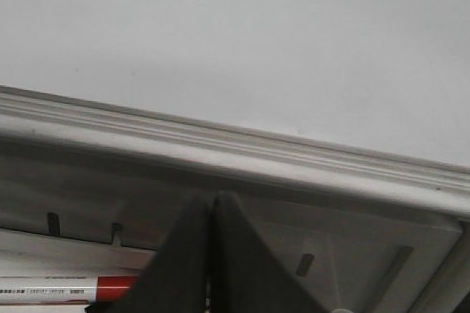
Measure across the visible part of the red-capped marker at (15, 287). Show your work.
True span ≈ 1.6 cm
Edge pixels: (15, 277), (16, 304)
Span in pixels = √((16 - 15)² + (304 - 277)²) = 27 px
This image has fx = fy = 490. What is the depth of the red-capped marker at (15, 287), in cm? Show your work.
Depth = focal length × true span / span in pixels = 490 × 1.6 / 27 = 29.0 cm
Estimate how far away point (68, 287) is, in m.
0.30
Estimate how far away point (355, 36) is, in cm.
20.5
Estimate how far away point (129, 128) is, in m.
0.20
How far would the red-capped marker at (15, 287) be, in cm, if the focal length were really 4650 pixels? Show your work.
Depth = focal length × true span / span in pixels = 4650 × 1.6 / 27 = 275.6 cm
